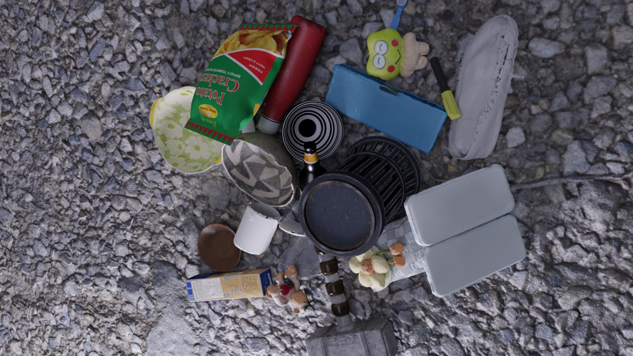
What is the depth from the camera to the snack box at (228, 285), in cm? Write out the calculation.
Edges: (186, 288), (272, 282)
Physical size across the line of sight ≈ 19.8 cm
Size in the image = sqrt((272 - 186)^2 + (288 - 282)^2) = 86 px
Focal length ≈ 450 px
Distance from the camera = focal length * physical size / size in the image = 450 * 19.8 / 86 = 103.6 cm
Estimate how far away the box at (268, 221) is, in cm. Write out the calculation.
Edges: (244, 211), (305, 236)
Physical size across the line of sight ≈ 14.0 cm
Size in the image = sqrt((305 - 244)^2 + (236 - 211)^2) = 66 px
Distance from the camera = focal length * physical size / size in the image = 450 * 14.0 / 66 = 95.5 cm
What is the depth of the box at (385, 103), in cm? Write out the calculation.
Edges: (330, 83), (439, 131)
Physical size across the line of sight ≈ 22.8 cm
Size in the image = sqrt((439 - 330)^2 + (131 - 83)^2) = 119 px
Distance from the camera = focal length * physical size / size in the image = 450 * 22.8 / 119 = 86.2 cm
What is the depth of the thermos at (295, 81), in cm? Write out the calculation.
Edges: (310, 20), (273, 134)
Physical size across the line of sight ≈ 23.9 cm
Size in the image = sqrt((310 - 273)^2 + (134 - 20)^2) = 120 px
Distance from the camera = focal length * physical size / size in the image = 450 * 23.9 / 120 = 89.6 cm
